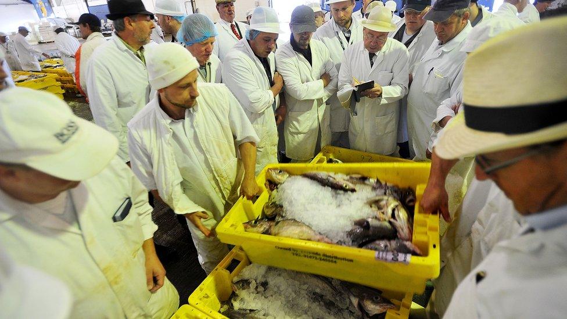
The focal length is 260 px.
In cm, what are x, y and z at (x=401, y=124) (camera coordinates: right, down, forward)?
(163, -49, 361)

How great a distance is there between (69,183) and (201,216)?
3.77 ft

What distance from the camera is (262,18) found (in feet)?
9.58

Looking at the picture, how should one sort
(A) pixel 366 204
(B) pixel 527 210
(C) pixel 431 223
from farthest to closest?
(A) pixel 366 204
(C) pixel 431 223
(B) pixel 527 210

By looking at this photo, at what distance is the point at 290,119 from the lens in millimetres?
3461

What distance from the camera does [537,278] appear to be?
67 centimetres

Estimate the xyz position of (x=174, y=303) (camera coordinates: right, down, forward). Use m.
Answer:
(-0.77, 1.01, 1.85)

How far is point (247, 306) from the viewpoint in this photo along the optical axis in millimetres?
1705

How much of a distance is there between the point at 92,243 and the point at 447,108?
270 cm

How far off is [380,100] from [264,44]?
1.47 meters

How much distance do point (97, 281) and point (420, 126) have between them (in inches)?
126

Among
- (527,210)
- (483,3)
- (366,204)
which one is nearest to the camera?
(527,210)

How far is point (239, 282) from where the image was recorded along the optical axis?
1797mm

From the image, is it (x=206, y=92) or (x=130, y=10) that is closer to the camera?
(x=206, y=92)

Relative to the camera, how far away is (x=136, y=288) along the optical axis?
4.67 ft

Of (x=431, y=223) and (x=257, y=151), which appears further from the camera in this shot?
(x=257, y=151)

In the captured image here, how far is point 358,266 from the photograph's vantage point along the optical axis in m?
1.41

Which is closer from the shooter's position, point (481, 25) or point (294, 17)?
point (481, 25)

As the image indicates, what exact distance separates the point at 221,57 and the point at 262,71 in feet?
6.69

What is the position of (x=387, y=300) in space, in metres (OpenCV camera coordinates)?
(0.60, 0.82, 1.51)

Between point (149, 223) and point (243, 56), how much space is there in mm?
2005

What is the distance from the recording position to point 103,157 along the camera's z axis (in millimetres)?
1062

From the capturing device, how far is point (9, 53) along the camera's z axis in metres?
9.63
